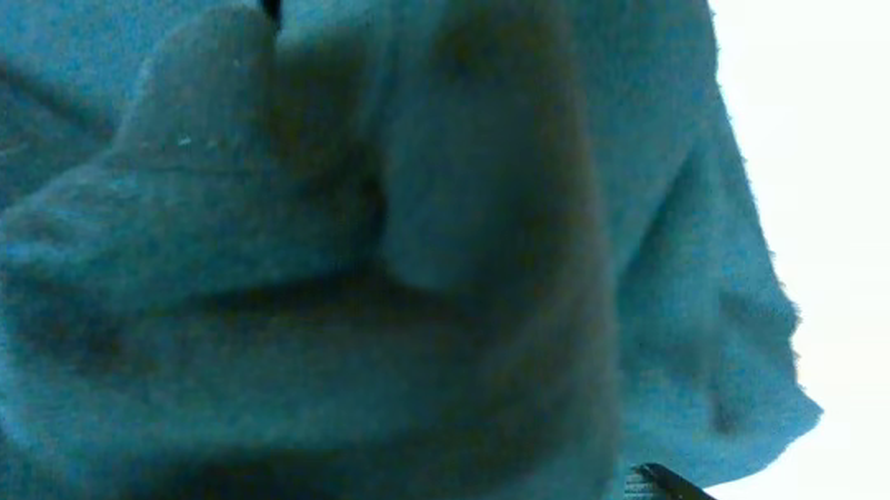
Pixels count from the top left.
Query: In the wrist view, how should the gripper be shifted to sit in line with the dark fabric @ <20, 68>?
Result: Left 9.1 centimeters, up 6.8 centimeters
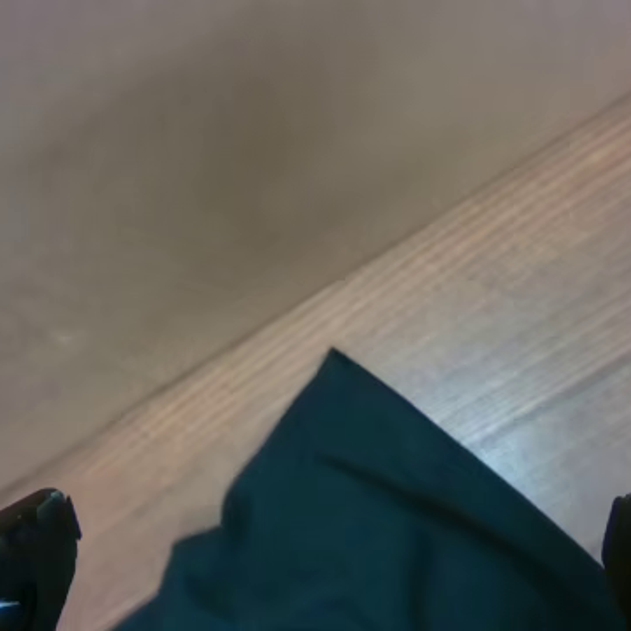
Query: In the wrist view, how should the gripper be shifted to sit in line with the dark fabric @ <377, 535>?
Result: Right 2.4 centimeters, down 22.6 centimeters
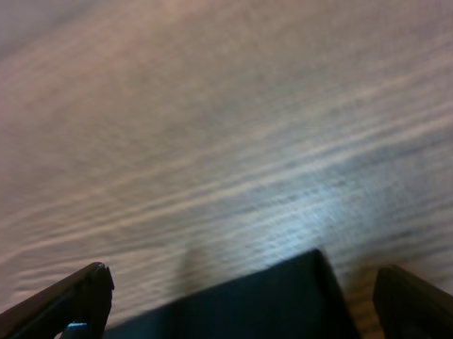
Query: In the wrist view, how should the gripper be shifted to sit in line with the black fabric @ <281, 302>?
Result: Right 1.6 centimeters, down 2.9 centimeters
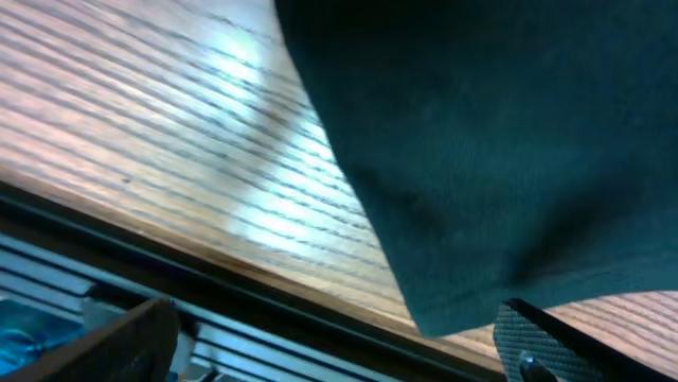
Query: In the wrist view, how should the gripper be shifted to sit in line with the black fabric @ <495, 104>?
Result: Right 3.7 centimeters, up 5.6 centimeters
